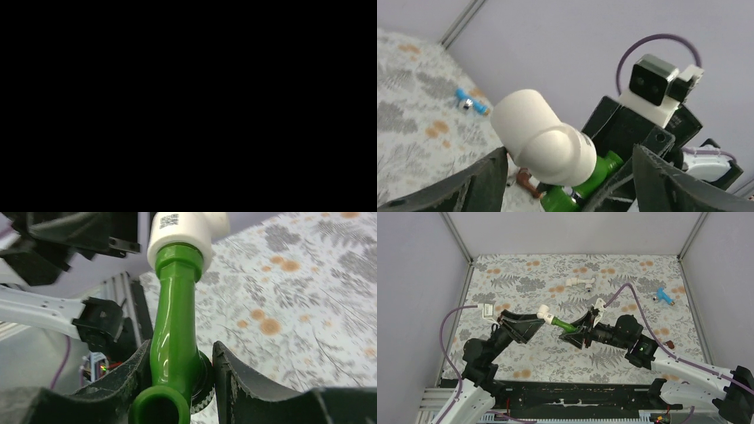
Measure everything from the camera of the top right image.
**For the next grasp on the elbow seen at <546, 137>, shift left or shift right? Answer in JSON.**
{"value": "left"}

